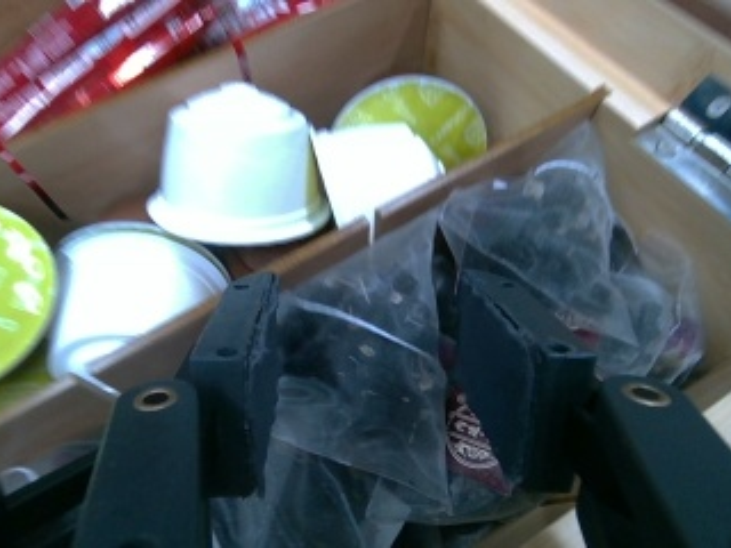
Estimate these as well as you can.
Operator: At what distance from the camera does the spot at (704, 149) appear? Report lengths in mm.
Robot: Close to 124 millimetres.
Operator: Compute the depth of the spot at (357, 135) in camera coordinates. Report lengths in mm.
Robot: 139 millimetres.
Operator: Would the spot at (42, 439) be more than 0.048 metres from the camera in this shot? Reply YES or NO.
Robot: YES
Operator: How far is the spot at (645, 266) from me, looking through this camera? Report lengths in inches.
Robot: Somewhere near 5.2 inches.
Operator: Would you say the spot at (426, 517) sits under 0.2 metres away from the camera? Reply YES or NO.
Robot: YES
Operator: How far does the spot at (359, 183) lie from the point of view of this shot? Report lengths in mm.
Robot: Estimated at 129 millimetres.
